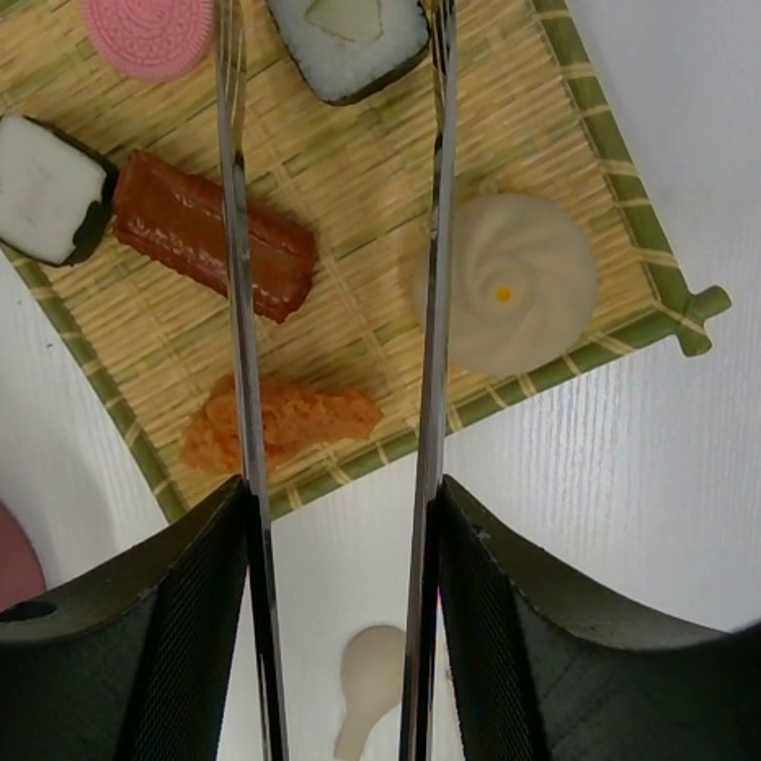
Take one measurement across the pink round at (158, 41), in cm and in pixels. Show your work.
Real span ≈ 4.0 cm
Edges: (92, 41), (209, 41)
Span in pixels = 209 − 92 = 117 px
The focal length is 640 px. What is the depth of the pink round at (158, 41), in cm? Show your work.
Distance from the camera = focal length × real span ÷ span in pixels = 640 × 4.0 ÷ 117 = 21.9 cm
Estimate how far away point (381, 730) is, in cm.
29.9
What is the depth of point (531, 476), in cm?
25.5
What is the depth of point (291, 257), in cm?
22.2
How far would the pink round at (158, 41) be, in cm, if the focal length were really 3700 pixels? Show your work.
Distance from the camera = focal length × real span ÷ span in pixels = 3700 × 4.0 ÷ 117 = 126.5 cm
